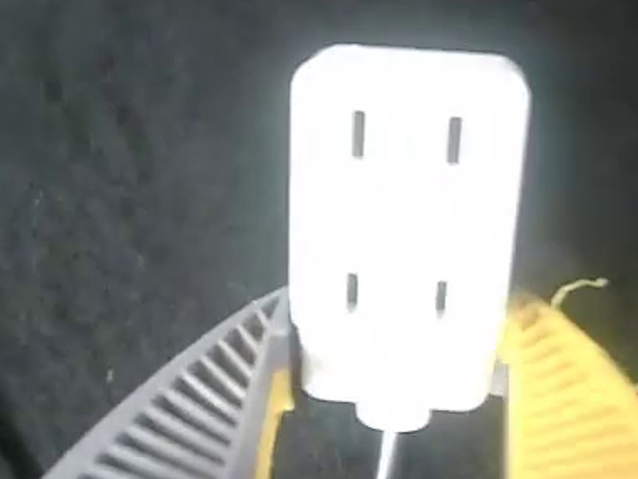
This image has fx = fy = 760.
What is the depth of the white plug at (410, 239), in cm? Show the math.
True size: about 3.1 cm
Endpoints: (291, 232), (511, 246)
Apparent size = sqrt((511 - 291)^2 + (246 - 232)^2) = 220 px
Distance from the camera = focal length * true size / apparent size = 760 * 3.1 / 220 = 10.7 cm
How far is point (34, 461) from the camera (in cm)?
13.7
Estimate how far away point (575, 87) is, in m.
0.112
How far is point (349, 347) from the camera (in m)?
0.113
